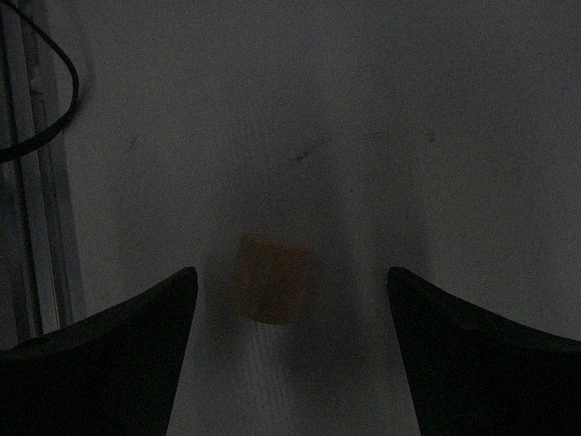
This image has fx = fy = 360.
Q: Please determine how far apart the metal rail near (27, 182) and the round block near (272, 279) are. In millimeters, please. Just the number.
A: 132
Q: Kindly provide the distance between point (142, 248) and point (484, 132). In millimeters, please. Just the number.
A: 152
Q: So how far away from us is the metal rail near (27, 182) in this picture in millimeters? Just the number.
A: 170
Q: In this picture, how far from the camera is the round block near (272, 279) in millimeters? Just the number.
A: 137
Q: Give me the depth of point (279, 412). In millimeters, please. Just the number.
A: 149
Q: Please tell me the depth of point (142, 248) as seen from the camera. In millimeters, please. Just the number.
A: 158
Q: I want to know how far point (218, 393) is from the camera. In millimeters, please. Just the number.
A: 153
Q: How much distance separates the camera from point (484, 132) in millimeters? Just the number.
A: 142
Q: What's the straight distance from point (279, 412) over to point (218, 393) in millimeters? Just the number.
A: 28
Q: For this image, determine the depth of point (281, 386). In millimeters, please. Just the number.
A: 149
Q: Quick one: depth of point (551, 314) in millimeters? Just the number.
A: 136
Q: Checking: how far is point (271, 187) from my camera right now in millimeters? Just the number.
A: 151
